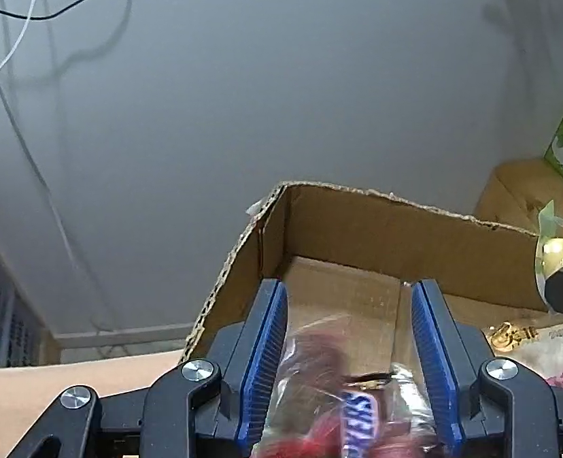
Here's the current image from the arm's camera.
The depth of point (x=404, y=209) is twenty-two centimetres.
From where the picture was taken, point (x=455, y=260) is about twenty-three centimetres away.
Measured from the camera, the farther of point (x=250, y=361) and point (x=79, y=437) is point (x=250, y=361).
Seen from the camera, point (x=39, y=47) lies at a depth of forty-three centimetres.
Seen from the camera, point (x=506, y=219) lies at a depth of seventy-six centimetres.
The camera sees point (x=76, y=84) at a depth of forty-eight centimetres.
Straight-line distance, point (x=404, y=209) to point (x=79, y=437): twenty centimetres.
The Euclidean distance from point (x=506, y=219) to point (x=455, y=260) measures sixty-three centimetres.
